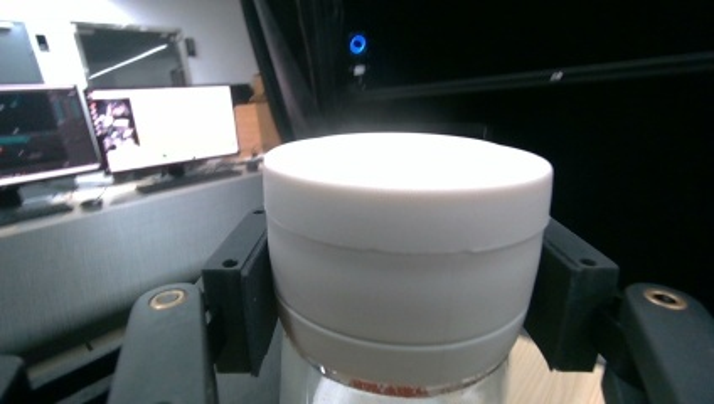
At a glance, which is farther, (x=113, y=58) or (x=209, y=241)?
(x=113, y=58)

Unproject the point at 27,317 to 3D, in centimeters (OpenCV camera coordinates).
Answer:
(-97.5, 34.0, 107.8)

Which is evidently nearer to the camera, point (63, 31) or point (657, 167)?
point (657, 167)

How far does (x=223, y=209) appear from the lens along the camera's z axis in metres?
1.52

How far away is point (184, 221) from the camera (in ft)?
4.61

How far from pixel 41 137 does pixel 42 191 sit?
245 millimetres

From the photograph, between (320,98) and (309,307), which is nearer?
(309,307)

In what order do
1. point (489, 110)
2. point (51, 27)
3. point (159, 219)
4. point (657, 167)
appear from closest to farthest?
point (657, 167) → point (489, 110) → point (159, 219) → point (51, 27)

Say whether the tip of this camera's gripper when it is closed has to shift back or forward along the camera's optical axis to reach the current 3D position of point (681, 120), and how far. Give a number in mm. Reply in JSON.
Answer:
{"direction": "forward", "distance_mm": 536}

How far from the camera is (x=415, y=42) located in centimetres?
137.8

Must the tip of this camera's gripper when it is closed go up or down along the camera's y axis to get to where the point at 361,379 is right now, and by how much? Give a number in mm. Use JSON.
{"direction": "down", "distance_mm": 23}

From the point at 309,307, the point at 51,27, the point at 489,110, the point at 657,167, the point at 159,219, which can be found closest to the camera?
the point at 309,307

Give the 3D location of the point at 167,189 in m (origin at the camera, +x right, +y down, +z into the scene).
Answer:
(-0.764, -0.054, 1.473)

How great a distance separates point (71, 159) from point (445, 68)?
1465 millimetres

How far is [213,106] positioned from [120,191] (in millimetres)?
563

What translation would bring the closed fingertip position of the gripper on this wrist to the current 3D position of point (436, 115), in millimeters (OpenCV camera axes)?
(288, -333, 1250)

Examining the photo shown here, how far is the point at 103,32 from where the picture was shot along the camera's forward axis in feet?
9.09

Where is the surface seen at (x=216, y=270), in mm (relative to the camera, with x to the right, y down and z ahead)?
(-27, 13, 70)

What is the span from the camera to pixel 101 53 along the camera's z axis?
9.106 ft

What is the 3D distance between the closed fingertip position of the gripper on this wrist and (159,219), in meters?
1.43

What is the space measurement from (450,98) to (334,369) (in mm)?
1331

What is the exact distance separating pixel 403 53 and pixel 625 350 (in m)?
1.50

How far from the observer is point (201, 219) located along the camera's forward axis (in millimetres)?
1452

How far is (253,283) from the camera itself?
0.07m

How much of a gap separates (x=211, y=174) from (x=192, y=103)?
34.0cm

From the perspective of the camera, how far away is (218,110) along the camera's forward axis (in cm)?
177.9

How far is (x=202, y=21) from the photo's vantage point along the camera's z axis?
3268 mm
